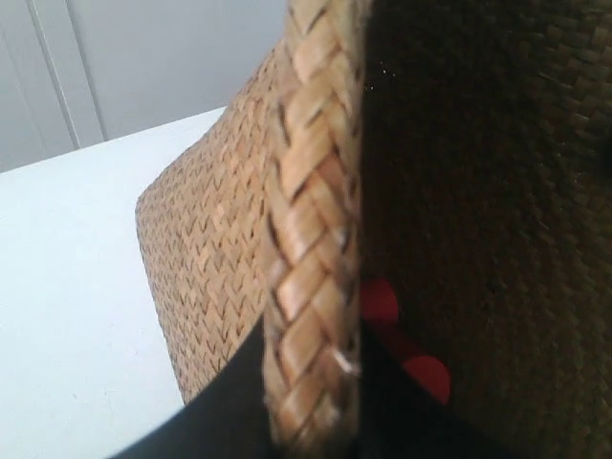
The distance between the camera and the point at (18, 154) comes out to 64 cm.
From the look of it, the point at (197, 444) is 6 cm from the camera.
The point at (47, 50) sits 60 cm from the camera.
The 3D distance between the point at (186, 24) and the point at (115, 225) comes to 33 cm.
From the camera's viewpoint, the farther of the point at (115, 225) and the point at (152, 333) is the point at (115, 225).
